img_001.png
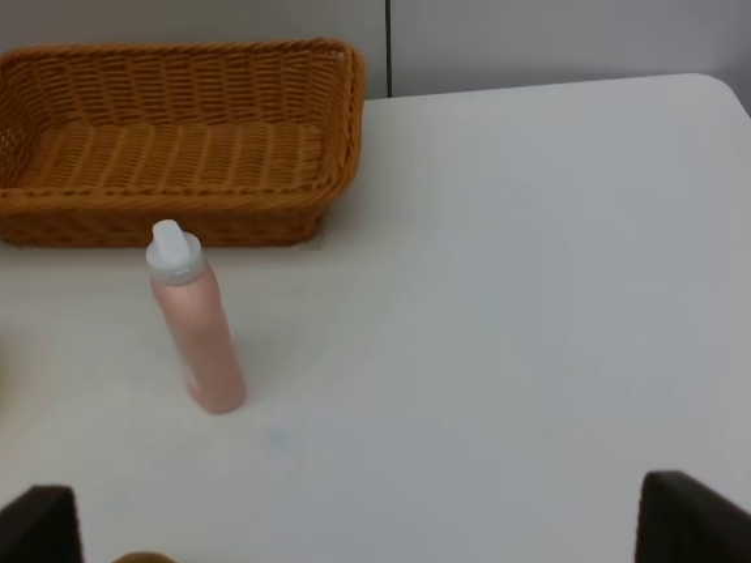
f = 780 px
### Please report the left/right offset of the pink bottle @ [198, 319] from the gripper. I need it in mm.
72 to the left

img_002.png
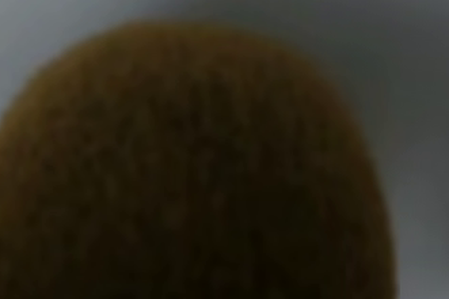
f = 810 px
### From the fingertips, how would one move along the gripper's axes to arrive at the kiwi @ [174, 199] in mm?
10 to the left; 26 up; 23 back

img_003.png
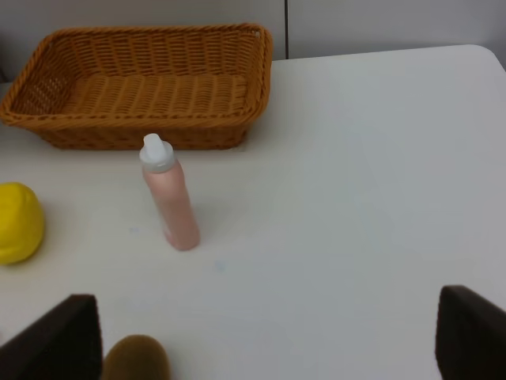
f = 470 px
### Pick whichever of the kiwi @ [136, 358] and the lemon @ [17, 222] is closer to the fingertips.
kiwi

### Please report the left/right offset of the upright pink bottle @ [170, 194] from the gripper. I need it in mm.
73 to the left

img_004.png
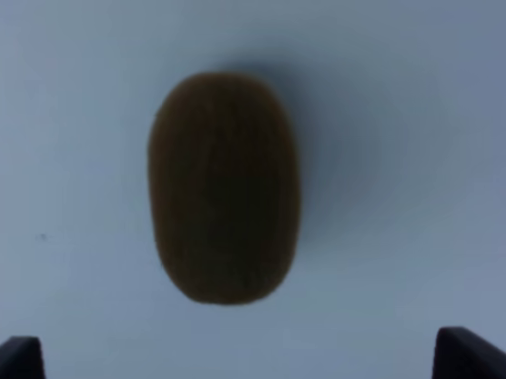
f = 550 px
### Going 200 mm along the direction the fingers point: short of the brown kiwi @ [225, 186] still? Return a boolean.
False

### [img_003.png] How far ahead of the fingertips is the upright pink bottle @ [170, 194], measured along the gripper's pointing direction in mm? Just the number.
273

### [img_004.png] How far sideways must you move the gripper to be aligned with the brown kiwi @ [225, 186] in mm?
2 to the left

